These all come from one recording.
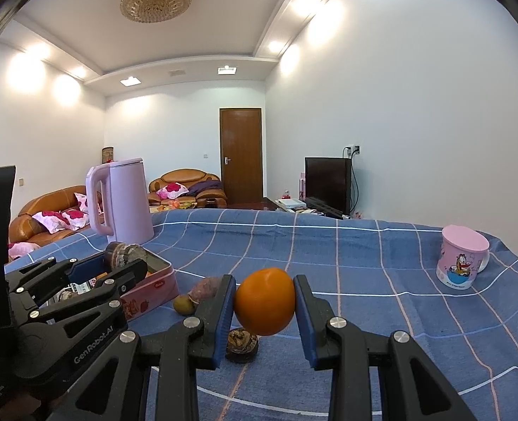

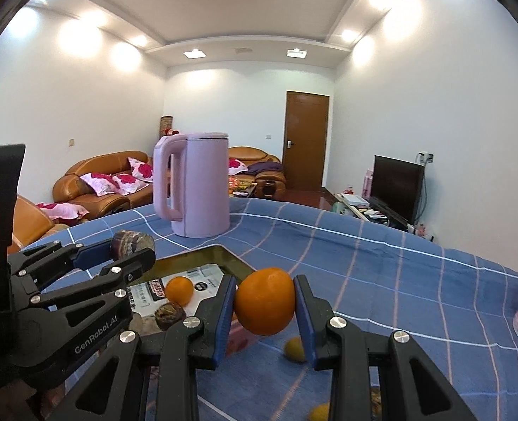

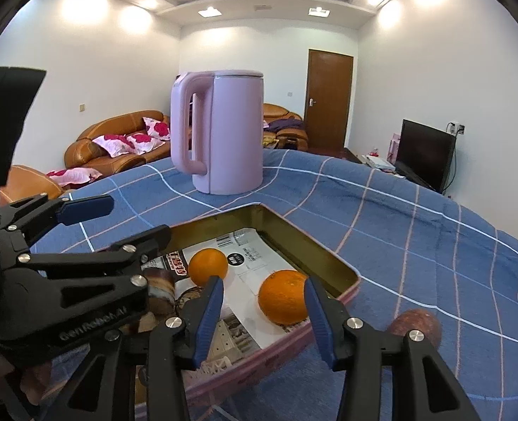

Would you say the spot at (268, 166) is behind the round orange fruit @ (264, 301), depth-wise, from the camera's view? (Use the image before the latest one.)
Yes
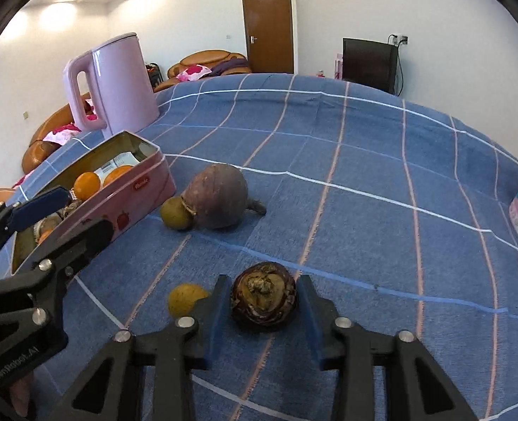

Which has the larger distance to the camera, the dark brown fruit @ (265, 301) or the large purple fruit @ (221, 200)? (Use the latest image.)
The large purple fruit
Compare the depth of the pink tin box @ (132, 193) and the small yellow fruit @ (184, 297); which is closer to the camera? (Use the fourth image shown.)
The small yellow fruit
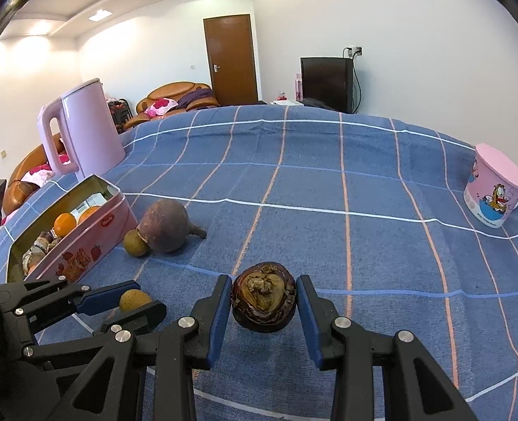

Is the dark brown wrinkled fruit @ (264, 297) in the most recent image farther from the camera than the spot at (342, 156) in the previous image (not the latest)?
No
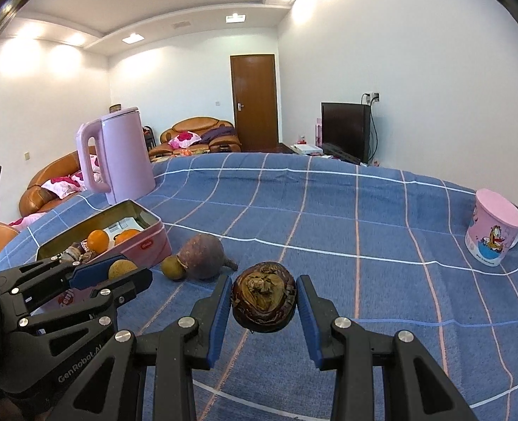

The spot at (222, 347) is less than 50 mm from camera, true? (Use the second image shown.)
No
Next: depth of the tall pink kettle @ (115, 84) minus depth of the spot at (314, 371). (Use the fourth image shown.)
196 mm
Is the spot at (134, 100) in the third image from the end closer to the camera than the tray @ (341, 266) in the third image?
No
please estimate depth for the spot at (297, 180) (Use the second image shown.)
4339 mm
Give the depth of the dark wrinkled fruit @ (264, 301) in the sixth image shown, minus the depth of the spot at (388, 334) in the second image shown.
-94 mm
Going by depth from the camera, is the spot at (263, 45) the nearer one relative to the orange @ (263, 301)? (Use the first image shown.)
No
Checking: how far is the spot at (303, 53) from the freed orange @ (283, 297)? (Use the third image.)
4412 mm
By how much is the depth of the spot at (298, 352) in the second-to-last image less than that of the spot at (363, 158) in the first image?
1403 mm
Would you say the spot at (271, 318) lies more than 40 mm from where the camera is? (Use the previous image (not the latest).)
Yes
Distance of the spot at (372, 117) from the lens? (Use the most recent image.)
1420 mm
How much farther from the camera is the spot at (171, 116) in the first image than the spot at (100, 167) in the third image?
2369 mm
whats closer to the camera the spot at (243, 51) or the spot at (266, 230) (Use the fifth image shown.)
The spot at (266, 230)
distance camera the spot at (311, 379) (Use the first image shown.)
145 mm
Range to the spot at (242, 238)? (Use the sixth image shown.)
281 mm
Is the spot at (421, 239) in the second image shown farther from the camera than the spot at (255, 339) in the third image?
Yes
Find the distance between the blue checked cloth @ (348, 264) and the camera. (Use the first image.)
361 mm
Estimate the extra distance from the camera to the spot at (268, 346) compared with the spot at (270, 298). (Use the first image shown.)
94 mm
